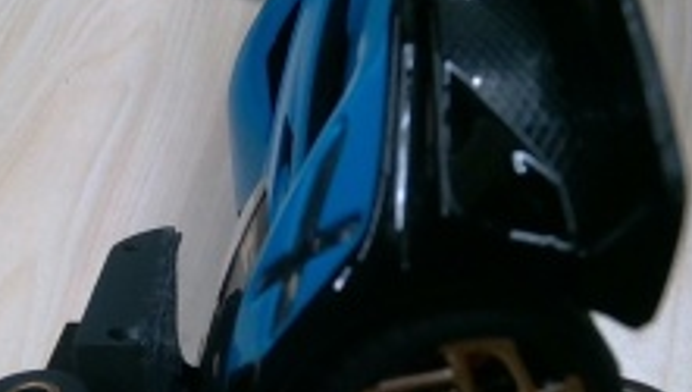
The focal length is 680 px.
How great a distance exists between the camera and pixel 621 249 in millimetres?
58

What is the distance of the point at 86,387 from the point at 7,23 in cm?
22.9

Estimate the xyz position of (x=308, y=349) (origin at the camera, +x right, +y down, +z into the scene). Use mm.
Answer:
(-3, 14, 60)

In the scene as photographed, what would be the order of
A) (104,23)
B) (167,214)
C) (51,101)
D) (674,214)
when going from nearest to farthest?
1. (674,214)
2. (167,214)
3. (51,101)
4. (104,23)

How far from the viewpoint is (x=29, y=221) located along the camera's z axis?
0.664ft

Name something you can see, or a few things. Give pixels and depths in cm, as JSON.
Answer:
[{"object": "car", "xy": [474, 142], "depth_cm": 6.0}]

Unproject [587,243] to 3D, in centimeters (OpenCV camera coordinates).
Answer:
(1.9, 0.4, 5.8)

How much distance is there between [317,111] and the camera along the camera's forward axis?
0.077 meters

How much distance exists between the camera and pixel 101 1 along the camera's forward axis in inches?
10.10

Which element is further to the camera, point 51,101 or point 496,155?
point 51,101

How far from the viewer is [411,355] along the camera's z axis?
60 millimetres

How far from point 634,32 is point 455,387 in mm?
33

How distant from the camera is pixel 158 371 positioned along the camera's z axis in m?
0.074

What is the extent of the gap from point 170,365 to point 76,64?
0.191m

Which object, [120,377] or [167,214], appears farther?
[167,214]

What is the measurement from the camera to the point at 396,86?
6.3 centimetres

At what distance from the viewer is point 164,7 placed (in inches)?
9.95

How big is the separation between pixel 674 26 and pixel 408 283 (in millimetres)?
214
